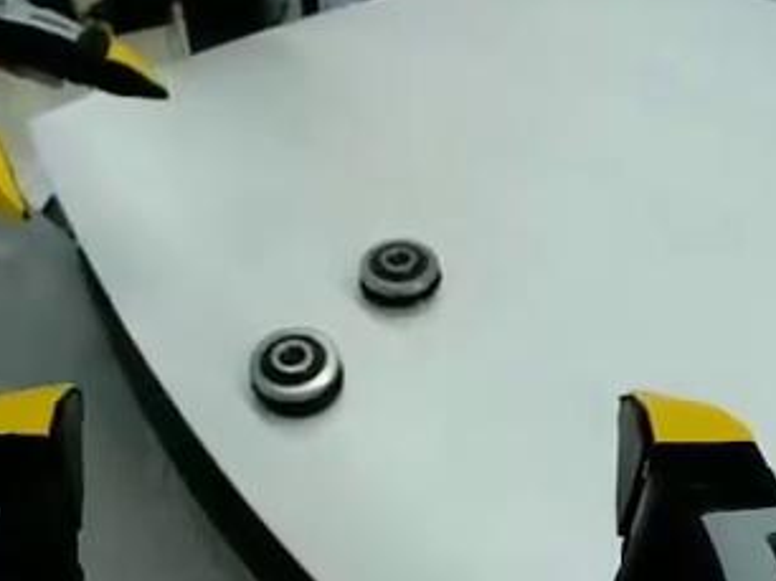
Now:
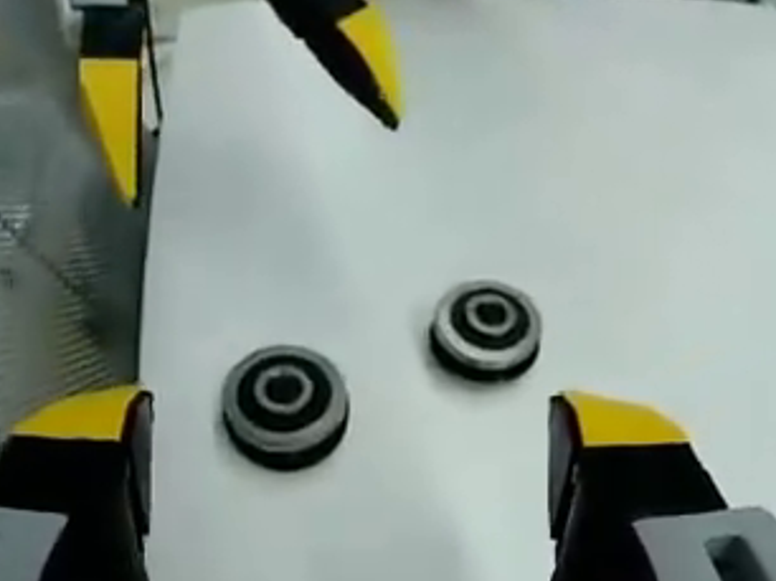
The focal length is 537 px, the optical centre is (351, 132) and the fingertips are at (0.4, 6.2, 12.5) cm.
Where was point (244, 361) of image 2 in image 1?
[258, 347]
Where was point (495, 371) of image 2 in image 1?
[415, 295]
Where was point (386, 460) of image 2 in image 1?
[374, 383]
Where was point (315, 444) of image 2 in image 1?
[327, 387]
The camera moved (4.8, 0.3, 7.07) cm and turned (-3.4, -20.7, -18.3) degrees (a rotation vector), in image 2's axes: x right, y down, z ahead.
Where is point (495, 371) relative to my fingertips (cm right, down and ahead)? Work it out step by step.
Match in image 1: (415, 295)
Lens distortion: too large to triangulate
Depth ≈ 17.6 cm
Right of the camera ≈ 5.2 cm
Down from the camera ≈ 8.7 cm
From the fingertips = (right, down, depth) − fingertips = (5.2, 8.7, 17.6) − (0.4, 6.2, 12.5) = (4.8, 2.5, 5.1) cm
Between the fingers? no
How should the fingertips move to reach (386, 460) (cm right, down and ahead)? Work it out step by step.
Match in image 1: (374, 383)
Lens distortion: too large to triangulate
Depth ≈ 15.7 cm
Right of the camera ≈ 1.2 cm
Down from the camera ≈ 11.1 cm
From the fingertips = (right, down, depth) − fingertips = (1.2, 11.1, 15.7) − (0.4, 6.2, 12.5) = (0.8, 4.9, 3.2) cm
Between the fingers? no
